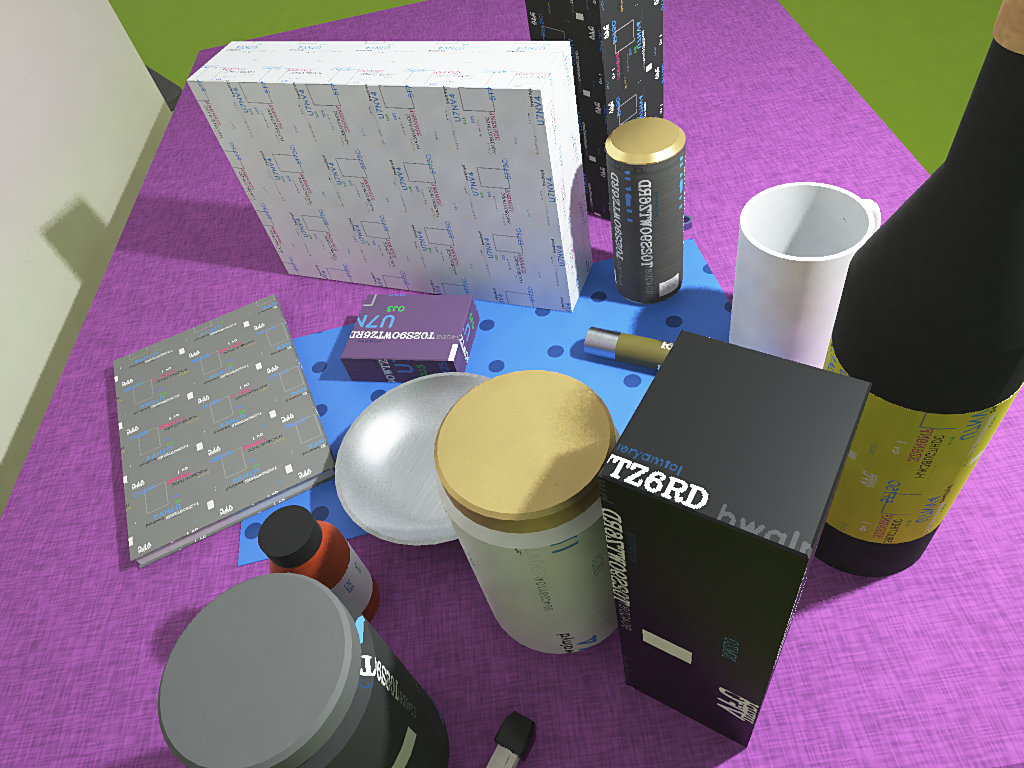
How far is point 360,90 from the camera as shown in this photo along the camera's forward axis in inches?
18.70

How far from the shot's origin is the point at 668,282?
544 mm

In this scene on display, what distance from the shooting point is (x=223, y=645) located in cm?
27.2

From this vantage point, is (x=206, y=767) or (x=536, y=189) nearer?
(x=206, y=767)

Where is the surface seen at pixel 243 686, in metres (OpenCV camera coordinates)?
(-0.098, 0.111, 0.260)

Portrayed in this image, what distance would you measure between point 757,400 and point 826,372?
2.6 centimetres

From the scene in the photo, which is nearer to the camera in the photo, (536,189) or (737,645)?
(737,645)

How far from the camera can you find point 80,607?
47.1 cm

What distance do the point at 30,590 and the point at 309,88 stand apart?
392 millimetres

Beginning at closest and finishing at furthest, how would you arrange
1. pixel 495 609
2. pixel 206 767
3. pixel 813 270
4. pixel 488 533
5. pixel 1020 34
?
1. pixel 1020 34
2. pixel 206 767
3. pixel 488 533
4. pixel 495 609
5. pixel 813 270

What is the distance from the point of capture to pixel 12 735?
0.422 meters

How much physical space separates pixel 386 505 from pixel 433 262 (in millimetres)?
211

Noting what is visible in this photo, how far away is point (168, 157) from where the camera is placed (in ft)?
2.801

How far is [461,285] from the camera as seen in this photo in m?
0.591

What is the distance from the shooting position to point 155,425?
550mm

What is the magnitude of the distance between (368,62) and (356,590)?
349 millimetres

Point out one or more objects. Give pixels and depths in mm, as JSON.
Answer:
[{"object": "jar", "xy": [293, 686], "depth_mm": 257}, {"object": "box", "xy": [721, 520], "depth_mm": 209}]

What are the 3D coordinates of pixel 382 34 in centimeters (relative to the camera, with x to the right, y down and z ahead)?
(-17.8, -48.1, 98.1)
